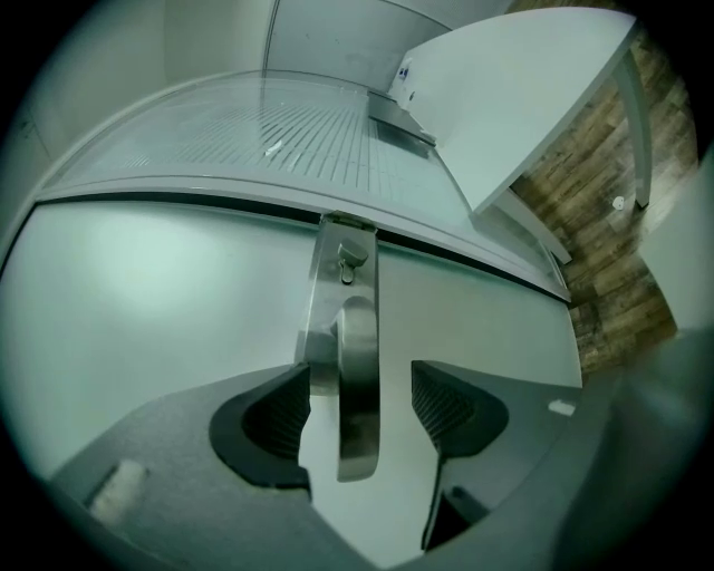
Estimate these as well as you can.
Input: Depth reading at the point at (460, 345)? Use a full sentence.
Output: The point at (460, 345) appears at a camera distance of 202 millimetres.
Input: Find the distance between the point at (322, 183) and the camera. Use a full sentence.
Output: From the viewpoint of this photo, the point at (322, 183) is 199 millimetres away.
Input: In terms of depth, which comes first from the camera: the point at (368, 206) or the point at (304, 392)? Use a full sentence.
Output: Comparing the point at (368, 206) with the point at (304, 392), the nearer to the camera is the point at (304, 392).
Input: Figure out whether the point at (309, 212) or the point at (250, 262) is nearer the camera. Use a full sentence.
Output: Comparing the point at (250, 262) with the point at (309, 212), the nearer to the camera is the point at (250, 262).
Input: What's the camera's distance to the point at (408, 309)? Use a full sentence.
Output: The z-distance from the camera to the point at (408, 309) is 199 millimetres.
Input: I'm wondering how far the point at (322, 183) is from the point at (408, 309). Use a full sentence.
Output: The actual distance between the point at (408, 309) and the point at (322, 183) is close to 195 millimetres.
